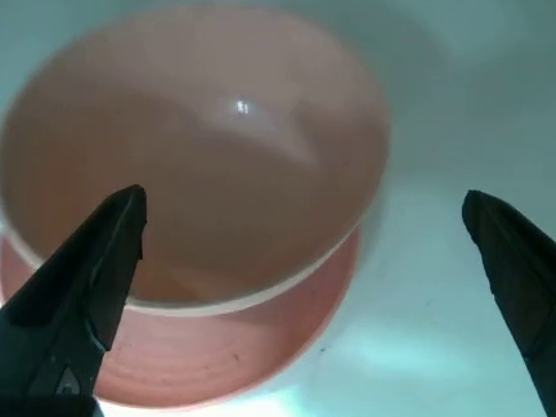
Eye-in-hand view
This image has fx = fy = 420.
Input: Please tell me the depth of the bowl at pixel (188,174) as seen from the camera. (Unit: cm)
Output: 24.1
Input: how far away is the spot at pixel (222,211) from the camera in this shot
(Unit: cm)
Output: 22.9
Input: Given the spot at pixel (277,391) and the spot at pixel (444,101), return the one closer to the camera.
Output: spot at pixel (277,391)
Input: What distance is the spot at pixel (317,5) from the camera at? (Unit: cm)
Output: 31.9
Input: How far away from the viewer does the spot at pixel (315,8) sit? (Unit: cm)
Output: 31.8
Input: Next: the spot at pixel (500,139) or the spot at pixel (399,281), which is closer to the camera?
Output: spot at pixel (399,281)
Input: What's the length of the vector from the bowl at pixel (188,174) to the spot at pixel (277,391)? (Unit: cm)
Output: 12.6
